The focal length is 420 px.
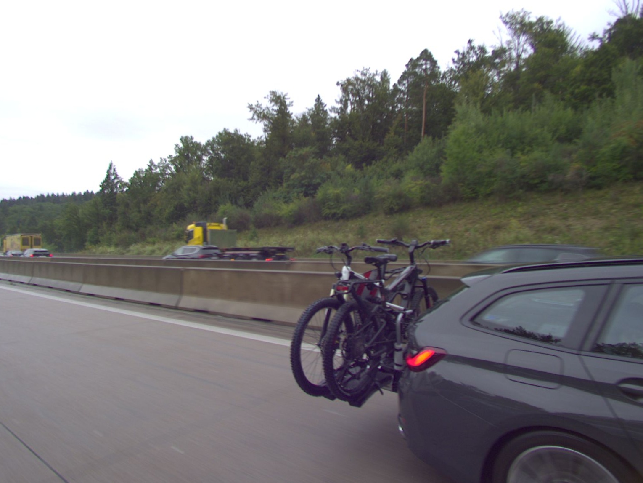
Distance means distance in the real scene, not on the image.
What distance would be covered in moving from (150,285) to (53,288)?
7.21m

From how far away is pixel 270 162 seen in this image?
7603 cm

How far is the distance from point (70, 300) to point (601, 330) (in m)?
14.1

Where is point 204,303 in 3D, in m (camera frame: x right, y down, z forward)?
(-2.75, 1.40, 9.61)

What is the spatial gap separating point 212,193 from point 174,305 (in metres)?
67.2

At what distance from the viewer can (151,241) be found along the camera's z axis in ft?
190

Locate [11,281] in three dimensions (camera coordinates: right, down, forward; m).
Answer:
(-15.36, 1.90, 19.52)

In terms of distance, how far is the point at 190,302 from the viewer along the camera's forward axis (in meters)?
9.92

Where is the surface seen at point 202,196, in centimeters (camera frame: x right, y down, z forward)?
(-2149, -780, 7363)

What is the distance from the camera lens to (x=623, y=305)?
3.14m

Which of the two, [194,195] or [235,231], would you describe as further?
[194,195]

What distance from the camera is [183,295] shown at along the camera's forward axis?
1017cm

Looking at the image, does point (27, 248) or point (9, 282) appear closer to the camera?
point (9, 282)

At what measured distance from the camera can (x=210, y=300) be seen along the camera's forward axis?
9.58m

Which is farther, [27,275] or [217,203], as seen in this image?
[217,203]

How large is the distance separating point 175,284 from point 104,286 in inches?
160

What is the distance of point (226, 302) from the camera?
30.3 feet

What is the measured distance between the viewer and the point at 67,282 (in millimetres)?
14728

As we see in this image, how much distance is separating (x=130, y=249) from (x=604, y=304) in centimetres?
6486

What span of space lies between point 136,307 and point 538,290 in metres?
11.0

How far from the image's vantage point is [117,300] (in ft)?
39.9

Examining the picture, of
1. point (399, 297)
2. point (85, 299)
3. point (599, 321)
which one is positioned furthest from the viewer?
point (85, 299)

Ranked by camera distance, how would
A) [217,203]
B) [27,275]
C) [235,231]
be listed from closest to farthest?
1. [27,275]
2. [235,231]
3. [217,203]
